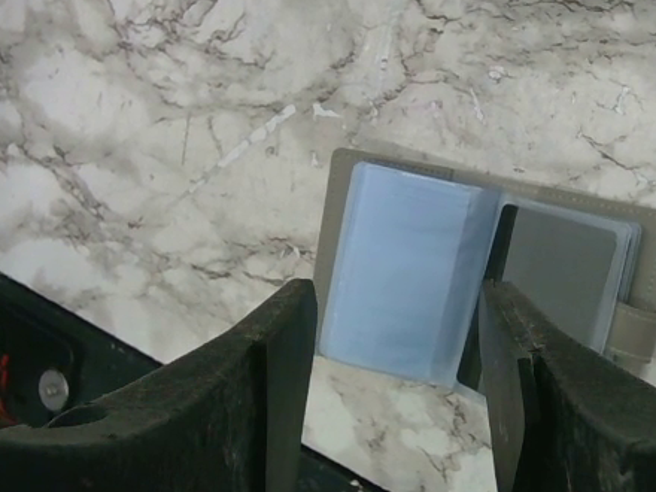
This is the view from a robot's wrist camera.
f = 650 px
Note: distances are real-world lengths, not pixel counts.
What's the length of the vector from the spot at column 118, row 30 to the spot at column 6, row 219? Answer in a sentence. It's about 6.8 in.
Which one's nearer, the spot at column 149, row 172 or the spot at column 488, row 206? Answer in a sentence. The spot at column 488, row 206 is in front.
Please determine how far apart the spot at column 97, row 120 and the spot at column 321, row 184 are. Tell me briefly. Roughly 7.2 in in a straight line.
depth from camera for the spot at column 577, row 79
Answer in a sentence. That's 10.5 in.
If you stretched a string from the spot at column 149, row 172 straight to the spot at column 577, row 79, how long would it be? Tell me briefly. Approximately 10.5 in.
